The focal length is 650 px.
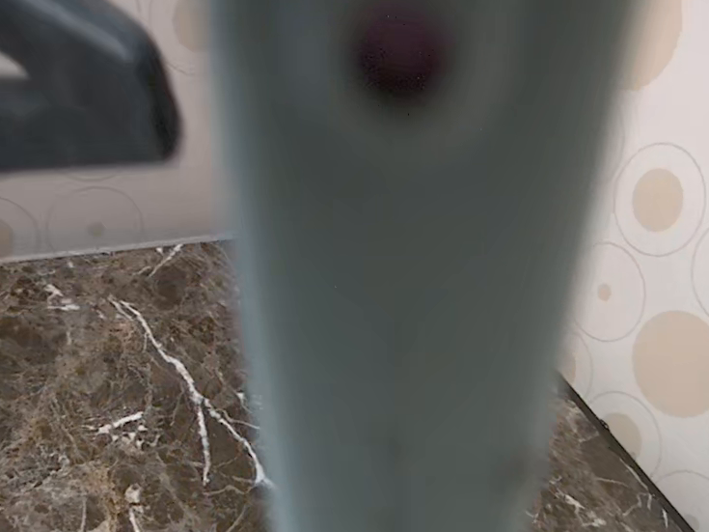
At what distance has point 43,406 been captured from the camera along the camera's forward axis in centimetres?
55.8

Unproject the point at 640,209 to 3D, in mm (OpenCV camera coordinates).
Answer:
(301, -53, 677)

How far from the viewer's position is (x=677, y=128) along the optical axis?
637mm

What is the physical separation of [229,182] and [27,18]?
0.050 m

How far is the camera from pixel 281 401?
3.4 cm

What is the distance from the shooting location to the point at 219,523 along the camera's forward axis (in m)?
0.504

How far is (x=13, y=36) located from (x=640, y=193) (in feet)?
2.269

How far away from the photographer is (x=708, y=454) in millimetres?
621

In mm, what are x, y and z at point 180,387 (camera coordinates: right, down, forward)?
(-160, 109, 604)

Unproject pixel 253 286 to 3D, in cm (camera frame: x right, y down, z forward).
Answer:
(-0.5, 0.1, 3.4)

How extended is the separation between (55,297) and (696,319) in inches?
25.11

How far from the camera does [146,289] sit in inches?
27.55

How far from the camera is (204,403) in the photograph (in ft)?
1.958

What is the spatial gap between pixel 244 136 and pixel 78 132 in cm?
5.7

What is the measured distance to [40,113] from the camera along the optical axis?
8.2 cm

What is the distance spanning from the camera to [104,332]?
2.094 feet

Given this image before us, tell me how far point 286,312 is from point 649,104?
71.5cm
